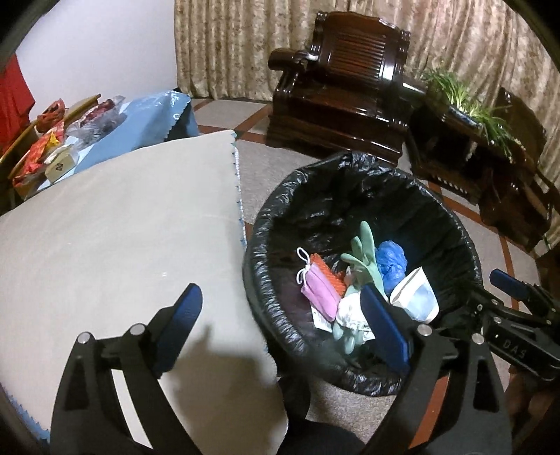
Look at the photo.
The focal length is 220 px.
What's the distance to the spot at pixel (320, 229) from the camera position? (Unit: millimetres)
I'd estimate 368 millimetres.

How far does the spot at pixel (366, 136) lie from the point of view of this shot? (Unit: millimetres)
It's 997 millimetres away.

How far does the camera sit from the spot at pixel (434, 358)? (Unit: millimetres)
49 millimetres from the camera.

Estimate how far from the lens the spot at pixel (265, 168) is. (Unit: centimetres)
About 114.4 centimetres.

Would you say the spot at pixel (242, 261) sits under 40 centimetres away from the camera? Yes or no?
Yes.

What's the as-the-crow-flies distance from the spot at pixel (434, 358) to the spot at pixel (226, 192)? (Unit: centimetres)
I get 32.9 centimetres.

